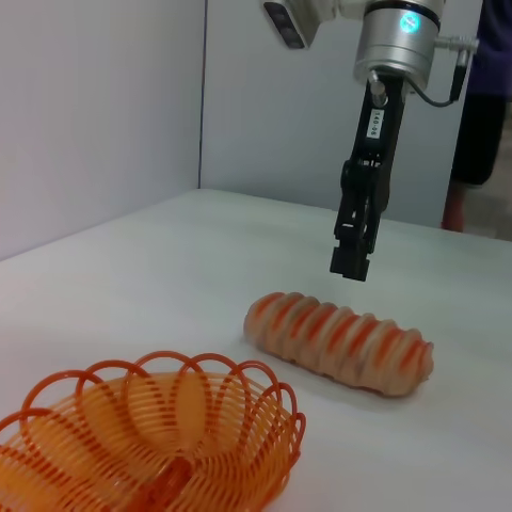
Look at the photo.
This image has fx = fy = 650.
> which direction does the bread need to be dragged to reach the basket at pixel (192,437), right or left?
left
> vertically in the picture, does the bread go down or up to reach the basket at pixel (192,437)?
down
